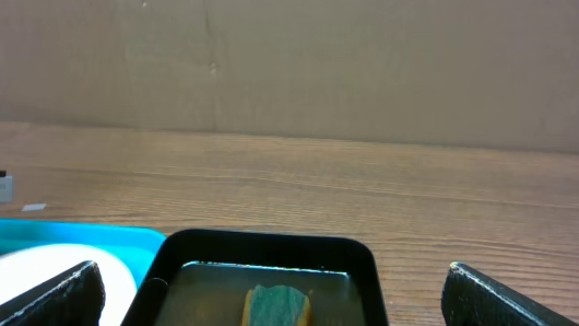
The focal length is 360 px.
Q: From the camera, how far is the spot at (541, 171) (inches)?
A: About 21.5in.
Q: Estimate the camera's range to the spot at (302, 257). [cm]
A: Somewhere near 33.4cm.
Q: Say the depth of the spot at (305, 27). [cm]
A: Looks like 53.7cm.
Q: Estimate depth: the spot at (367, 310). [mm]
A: The spot at (367, 310) sits about 288mm away.
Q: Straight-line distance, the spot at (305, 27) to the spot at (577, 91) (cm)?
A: roughly 42.1cm
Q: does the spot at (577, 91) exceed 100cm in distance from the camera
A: No
